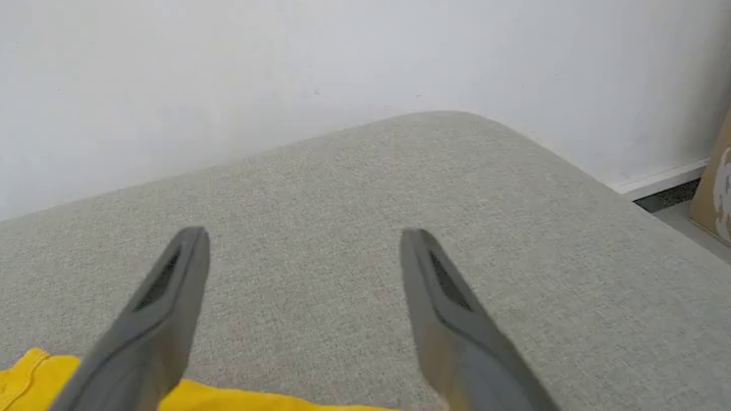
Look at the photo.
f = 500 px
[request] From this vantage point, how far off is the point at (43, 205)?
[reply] 18.5in
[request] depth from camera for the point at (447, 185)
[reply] 13.9in
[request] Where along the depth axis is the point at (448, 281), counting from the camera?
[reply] 3.8in
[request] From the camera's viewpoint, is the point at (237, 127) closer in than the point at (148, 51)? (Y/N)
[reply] N
